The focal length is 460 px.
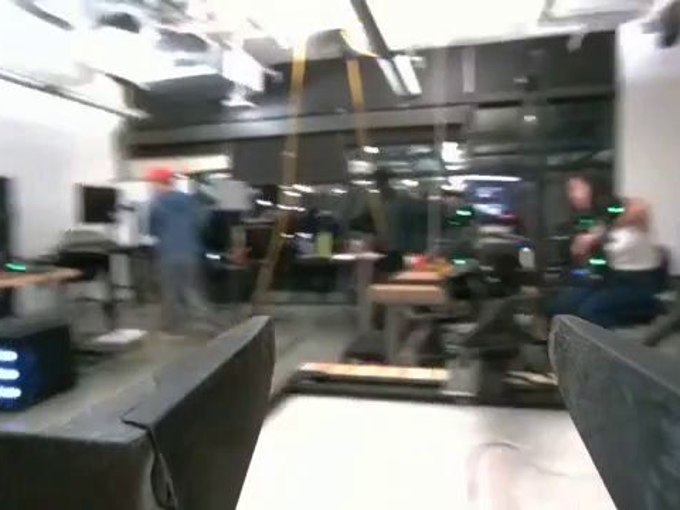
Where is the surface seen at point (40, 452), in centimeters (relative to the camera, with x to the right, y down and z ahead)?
(-2.7, 1.8, 4.3)

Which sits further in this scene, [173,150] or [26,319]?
[173,150]

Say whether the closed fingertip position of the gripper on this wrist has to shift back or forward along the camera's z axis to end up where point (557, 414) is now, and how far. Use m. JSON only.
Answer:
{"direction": "forward", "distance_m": 0.588}

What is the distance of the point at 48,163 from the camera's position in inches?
176.43

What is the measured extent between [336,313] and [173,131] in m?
2.611

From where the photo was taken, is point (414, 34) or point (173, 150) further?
point (173, 150)

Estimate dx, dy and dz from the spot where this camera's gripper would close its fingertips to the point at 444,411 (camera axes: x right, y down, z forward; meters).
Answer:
(0.152, 0.234, 0.622)

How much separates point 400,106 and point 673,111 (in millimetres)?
2635

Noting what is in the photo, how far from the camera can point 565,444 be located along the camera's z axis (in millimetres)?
606

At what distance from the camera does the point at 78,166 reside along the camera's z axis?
186.13 inches

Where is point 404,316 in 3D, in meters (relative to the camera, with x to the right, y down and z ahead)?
(0.307, 0.291, 2.155)

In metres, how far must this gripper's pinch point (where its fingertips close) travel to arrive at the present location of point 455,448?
0.575

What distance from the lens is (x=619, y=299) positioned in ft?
7.216

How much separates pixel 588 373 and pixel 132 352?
429.2cm

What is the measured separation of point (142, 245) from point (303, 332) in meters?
1.744

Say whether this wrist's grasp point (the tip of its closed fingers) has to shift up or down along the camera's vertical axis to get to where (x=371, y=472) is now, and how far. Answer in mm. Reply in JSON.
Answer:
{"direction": "down", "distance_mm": 251}

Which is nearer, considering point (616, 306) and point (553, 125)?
point (616, 306)

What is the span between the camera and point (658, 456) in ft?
0.223

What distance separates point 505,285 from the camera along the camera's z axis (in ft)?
2.079

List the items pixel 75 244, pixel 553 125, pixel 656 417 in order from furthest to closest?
pixel 553 125, pixel 75 244, pixel 656 417

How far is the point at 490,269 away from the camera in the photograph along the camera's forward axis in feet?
2.083

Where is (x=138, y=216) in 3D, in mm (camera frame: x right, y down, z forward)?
(-1709, -331, 4010)

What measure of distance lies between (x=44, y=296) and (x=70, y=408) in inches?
37.81

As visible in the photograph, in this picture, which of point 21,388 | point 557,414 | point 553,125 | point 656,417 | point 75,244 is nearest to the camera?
point 656,417

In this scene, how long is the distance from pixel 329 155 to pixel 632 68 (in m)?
3.068

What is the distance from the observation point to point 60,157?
4571 millimetres

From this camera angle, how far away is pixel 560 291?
230.3 cm
